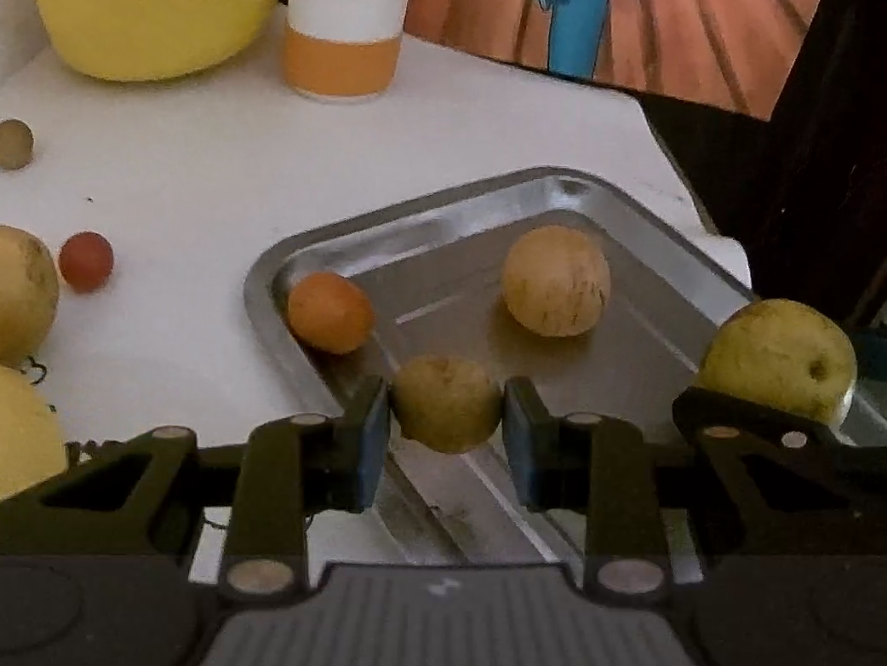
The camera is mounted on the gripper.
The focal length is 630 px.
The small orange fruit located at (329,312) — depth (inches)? approx. 8.7 in
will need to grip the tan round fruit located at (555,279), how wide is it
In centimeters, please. approx. 4.5 cm
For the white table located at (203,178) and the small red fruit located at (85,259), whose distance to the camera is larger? the white table
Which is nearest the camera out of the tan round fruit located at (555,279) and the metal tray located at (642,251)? the tan round fruit
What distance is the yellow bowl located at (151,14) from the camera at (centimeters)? approx. 32.2 cm
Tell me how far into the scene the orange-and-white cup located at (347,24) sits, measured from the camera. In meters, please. approx. 0.372 m
